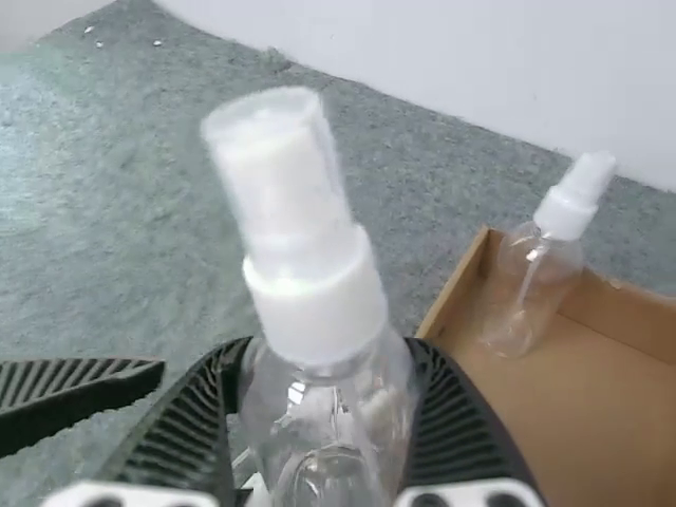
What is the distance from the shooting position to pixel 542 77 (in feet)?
1.71

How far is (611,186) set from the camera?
1.687 feet

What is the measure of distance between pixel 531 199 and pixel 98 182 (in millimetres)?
446

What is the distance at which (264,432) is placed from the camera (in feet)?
0.36

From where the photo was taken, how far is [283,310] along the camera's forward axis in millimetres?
95

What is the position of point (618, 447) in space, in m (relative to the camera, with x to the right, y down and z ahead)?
(0.188, 0.134, 0.332)

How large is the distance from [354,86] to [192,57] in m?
0.22

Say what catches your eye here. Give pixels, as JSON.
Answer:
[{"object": "upright clear bottle", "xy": [318, 424]}]

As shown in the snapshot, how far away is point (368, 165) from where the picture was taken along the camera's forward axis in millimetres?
524

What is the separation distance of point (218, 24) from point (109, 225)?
1.358 ft

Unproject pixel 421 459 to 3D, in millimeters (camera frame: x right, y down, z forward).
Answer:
(14, 38, 87)

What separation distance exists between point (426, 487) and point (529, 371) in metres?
0.32

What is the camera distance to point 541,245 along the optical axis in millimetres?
311

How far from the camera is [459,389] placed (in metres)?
0.10

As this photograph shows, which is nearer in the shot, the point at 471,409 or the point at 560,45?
the point at 471,409

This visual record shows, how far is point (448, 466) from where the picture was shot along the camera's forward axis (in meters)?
0.08

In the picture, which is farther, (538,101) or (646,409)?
(538,101)

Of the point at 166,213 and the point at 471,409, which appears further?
the point at 166,213
